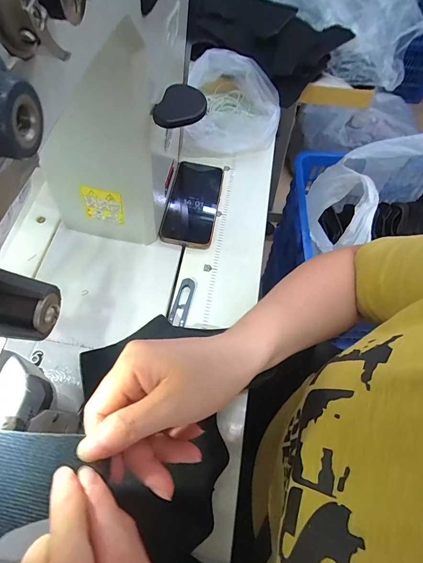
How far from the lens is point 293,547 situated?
203 mm

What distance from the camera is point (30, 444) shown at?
7.60 inches

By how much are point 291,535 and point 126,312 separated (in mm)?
295

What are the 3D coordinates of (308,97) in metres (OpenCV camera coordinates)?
(0.182, -0.347, 0.623)

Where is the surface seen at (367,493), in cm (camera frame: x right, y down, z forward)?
(9.0, 12.2, 19.0)

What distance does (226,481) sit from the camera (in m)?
0.346

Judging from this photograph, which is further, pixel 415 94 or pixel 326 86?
pixel 415 94

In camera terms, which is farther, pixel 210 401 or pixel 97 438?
pixel 210 401

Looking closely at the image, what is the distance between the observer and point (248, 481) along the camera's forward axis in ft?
1.465

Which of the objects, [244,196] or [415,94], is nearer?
[244,196]

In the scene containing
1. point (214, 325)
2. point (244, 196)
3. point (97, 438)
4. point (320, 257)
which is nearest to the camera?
point (97, 438)

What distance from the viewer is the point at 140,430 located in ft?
0.636

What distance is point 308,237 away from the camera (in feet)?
2.242

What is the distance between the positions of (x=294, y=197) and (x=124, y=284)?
0.575 meters

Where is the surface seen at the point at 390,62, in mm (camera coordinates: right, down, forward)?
(329, -402, 608)

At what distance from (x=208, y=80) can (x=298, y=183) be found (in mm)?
313

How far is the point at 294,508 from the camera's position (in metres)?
0.217

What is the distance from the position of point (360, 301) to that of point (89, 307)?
31.5 cm

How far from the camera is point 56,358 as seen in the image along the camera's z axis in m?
0.382

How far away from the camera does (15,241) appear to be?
453mm

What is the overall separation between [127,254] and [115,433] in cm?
31.0

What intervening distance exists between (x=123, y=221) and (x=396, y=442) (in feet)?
1.192

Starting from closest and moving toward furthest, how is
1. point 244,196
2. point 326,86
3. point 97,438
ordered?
point 97,438, point 244,196, point 326,86
